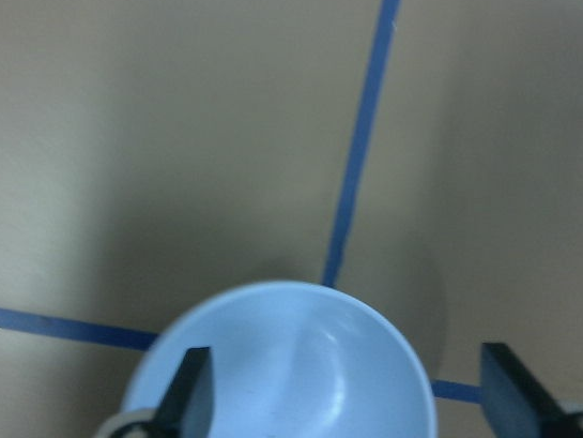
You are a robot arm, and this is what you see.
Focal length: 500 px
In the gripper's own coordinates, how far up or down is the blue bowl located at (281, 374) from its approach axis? It's 5.6 centimeters down.
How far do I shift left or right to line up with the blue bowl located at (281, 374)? From here, 2.6 centimeters left.
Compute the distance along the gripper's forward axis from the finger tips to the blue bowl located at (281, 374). Approximately 9.9 centimeters.
